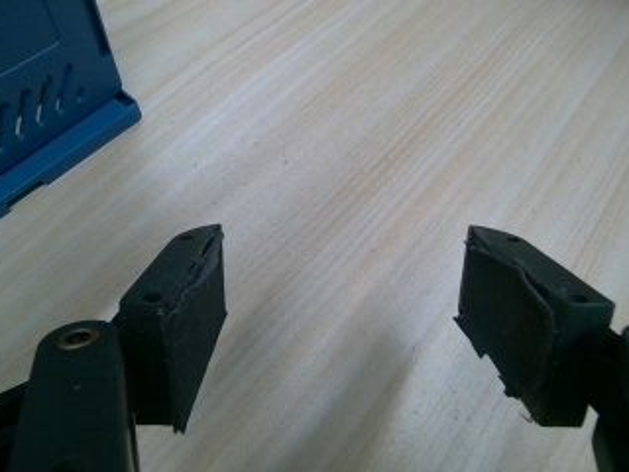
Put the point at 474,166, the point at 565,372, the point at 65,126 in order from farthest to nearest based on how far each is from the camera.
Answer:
the point at 474,166, the point at 65,126, the point at 565,372

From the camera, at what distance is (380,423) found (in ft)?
0.36

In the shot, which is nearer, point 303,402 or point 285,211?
point 303,402

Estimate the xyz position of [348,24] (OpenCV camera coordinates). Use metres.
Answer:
(0.014, -0.085, 0.171)

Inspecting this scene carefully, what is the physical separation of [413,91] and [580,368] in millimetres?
119

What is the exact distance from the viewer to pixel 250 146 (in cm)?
13.9

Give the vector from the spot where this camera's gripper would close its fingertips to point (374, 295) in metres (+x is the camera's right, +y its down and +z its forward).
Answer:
(0.009, 0.010, 0.009)

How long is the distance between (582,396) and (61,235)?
4.99 inches

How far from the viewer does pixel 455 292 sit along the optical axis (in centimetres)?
12.7

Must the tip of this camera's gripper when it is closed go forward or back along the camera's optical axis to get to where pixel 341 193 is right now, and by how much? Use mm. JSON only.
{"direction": "forward", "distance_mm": 23}

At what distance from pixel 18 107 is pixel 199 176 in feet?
0.17

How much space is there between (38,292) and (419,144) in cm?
12.5

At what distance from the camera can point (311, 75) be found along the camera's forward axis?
0.513 feet

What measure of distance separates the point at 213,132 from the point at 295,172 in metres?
0.03

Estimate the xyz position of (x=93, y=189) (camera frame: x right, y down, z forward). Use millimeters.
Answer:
(-65, -14, 125)

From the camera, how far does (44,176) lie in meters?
0.12

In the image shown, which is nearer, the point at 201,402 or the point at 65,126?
the point at 201,402

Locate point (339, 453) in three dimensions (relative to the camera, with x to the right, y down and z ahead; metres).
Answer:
(0.006, 0.053, 0.104)

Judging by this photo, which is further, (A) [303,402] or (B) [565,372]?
(A) [303,402]

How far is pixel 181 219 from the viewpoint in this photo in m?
0.12

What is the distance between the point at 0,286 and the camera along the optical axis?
0.358ft

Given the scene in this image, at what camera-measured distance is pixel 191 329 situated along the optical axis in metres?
0.08

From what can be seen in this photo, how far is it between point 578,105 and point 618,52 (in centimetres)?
4.4

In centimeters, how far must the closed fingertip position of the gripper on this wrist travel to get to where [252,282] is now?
2.6

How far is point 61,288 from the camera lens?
111 millimetres

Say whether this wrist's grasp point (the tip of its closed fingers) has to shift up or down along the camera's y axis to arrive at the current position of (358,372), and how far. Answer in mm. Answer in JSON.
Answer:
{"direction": "down", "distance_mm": 29}

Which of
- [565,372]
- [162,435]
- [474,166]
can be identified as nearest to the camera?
[565,372]
